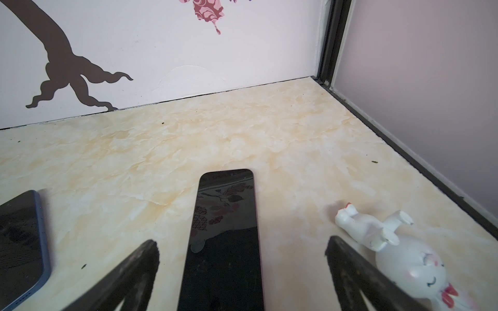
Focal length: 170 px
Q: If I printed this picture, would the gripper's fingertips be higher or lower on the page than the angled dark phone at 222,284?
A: Higher
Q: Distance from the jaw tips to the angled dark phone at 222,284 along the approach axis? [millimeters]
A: 22 mm
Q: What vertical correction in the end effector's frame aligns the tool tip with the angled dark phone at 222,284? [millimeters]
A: 76 mm down
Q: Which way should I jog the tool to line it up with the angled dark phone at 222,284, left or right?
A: Left
